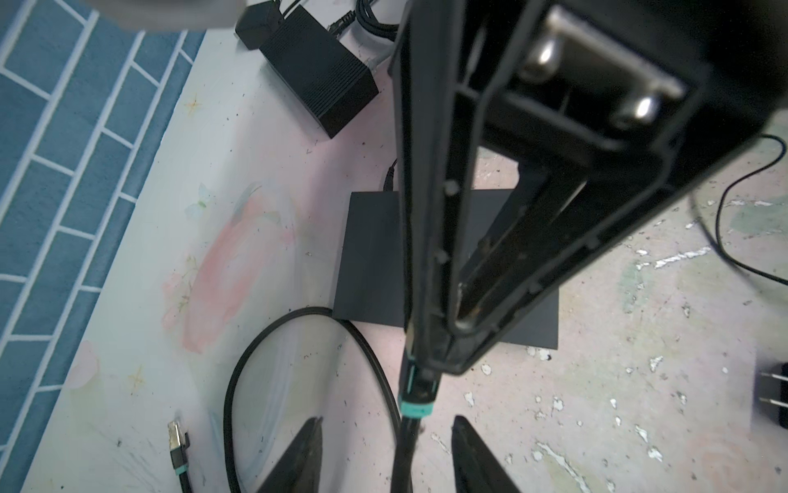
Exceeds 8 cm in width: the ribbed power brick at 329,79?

no

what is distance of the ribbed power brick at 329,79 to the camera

approximately 27.5 cm

